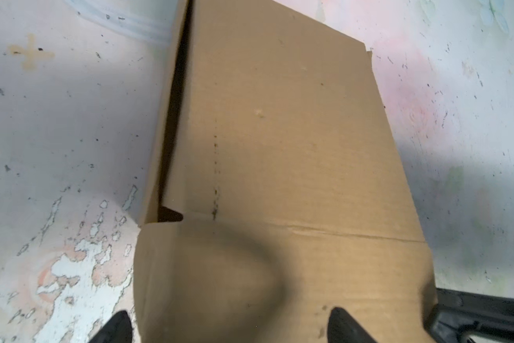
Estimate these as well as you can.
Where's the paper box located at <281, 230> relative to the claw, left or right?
right
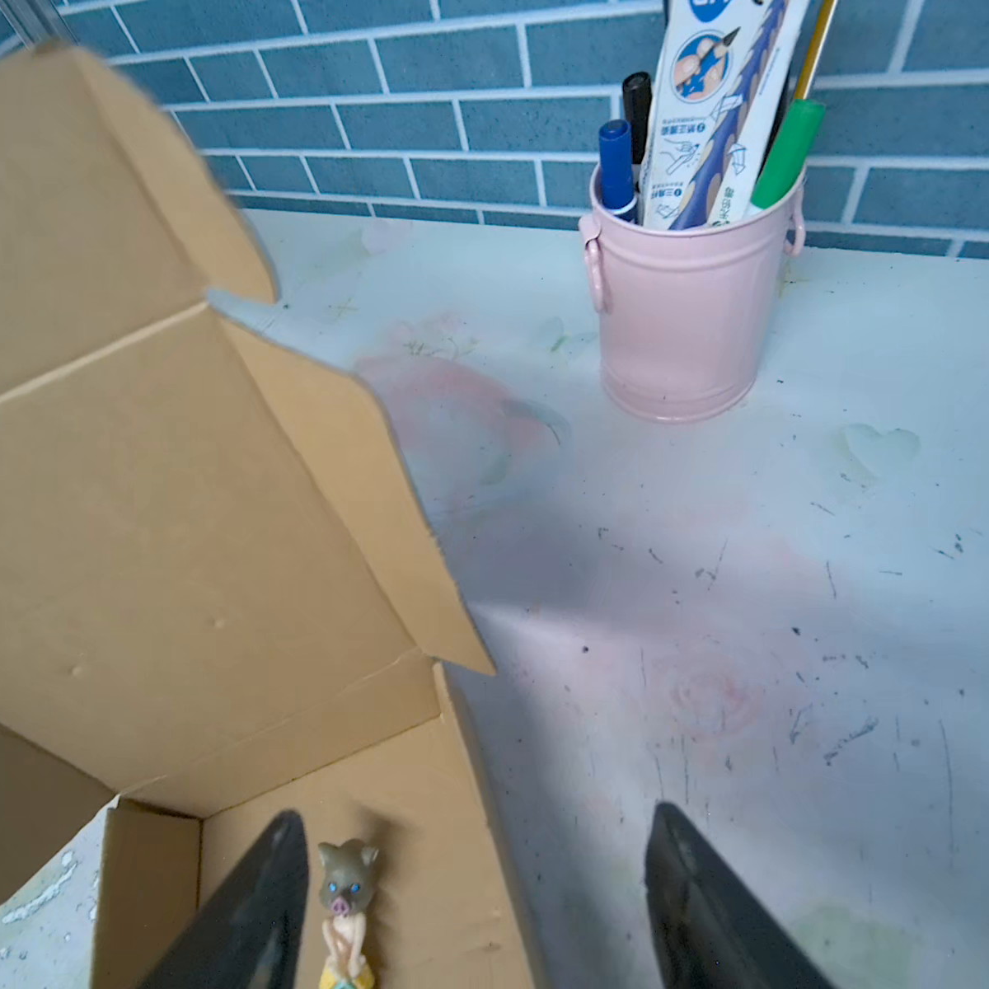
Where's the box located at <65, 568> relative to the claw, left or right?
left
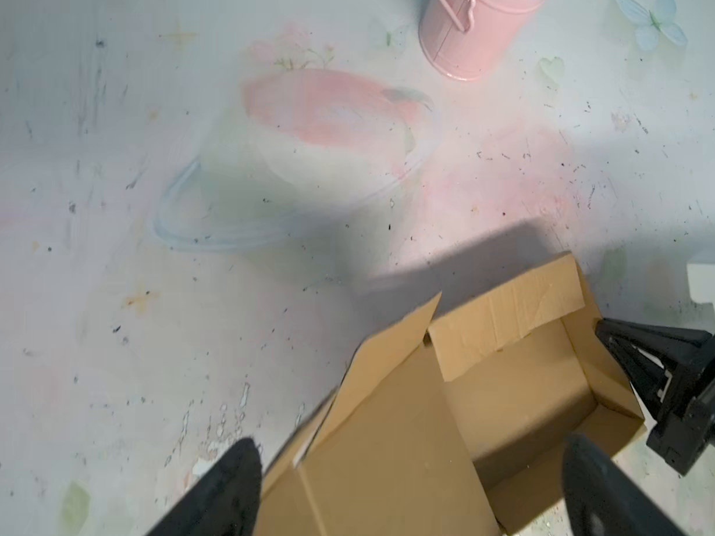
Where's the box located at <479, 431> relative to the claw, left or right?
right
